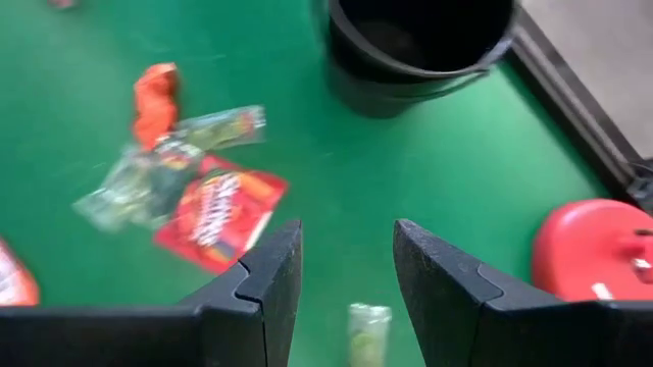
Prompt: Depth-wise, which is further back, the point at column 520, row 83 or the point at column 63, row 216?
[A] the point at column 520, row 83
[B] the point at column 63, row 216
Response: A

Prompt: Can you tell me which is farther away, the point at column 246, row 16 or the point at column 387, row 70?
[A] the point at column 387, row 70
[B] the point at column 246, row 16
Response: B

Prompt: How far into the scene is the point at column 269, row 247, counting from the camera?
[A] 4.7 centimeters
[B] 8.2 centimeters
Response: B

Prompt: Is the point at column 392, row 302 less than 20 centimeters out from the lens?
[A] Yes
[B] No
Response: B

